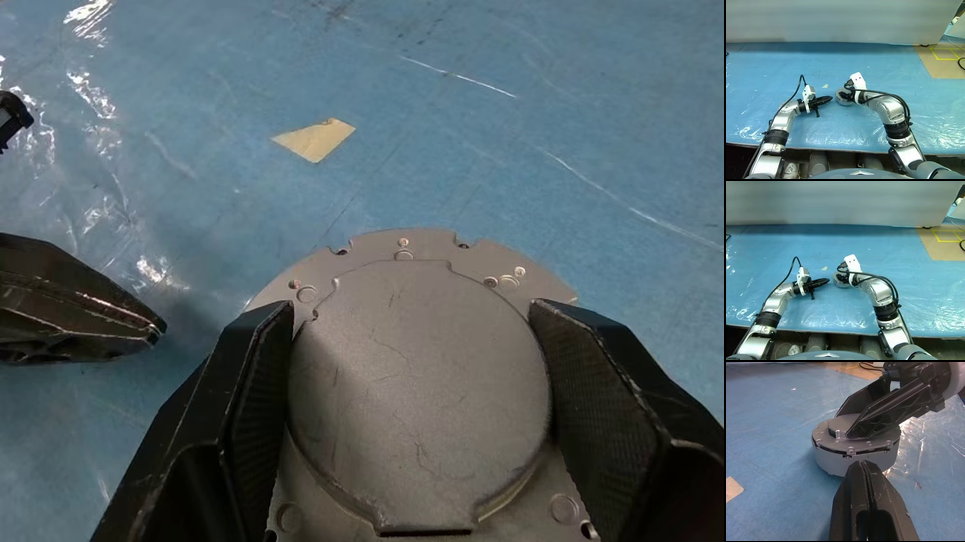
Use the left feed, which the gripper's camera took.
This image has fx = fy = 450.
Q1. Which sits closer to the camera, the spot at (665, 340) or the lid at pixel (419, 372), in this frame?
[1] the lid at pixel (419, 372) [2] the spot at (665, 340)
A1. [1] the lid at pixel (419, 372)

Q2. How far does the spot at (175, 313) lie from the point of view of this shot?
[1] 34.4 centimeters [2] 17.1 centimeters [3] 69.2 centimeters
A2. [2] 17.1 centimeters

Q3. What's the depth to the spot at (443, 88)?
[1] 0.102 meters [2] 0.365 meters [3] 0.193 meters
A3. [3] 0.193 meters

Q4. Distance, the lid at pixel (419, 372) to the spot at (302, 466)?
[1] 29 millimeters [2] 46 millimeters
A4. [1] 29 millimeters

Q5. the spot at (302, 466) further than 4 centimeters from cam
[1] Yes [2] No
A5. [1] Yes

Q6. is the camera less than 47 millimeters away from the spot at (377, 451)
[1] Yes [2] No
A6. [2] No

